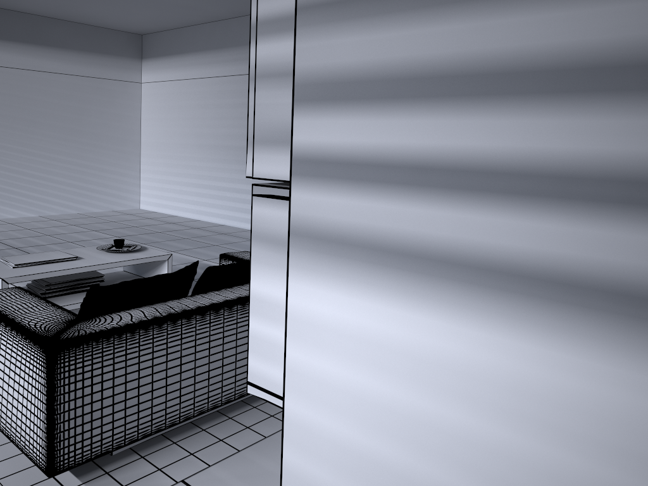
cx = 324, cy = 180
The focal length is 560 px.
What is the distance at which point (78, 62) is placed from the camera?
893 centimetres

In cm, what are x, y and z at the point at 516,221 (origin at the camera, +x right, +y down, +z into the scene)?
(19, 4, 54)

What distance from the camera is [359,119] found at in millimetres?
662

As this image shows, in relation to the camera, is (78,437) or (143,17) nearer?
(78,437)

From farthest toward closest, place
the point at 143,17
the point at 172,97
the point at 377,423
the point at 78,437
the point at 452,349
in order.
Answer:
1. the point at 172,97
2. the point at 143,17
3. the point at 78,437
4. the point at 377,423
5. the point at 452,349

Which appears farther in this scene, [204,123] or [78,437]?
[204,123]

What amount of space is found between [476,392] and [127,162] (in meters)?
9.81

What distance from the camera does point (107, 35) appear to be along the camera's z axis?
9264 mm

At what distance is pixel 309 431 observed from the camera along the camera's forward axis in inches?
28.7

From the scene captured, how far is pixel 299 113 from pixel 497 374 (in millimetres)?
387

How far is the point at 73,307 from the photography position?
3.72 metres

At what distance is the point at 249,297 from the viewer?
3.54 feet

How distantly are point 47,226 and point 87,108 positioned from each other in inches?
89.3

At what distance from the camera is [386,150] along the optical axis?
637mm

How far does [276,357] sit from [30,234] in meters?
7.02

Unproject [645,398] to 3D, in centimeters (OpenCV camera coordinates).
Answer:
(27, 18, 47)

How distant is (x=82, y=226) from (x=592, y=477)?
26.6 feet

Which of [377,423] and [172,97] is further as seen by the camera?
[172,97]

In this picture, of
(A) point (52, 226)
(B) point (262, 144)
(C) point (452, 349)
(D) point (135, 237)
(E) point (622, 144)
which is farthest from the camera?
(A) point (52, 226)

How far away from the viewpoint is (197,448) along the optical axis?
229 centimetres

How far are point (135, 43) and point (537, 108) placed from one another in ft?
32.9

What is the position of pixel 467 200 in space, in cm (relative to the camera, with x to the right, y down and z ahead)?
(15, 2, 57)

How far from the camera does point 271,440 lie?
7.82 ft
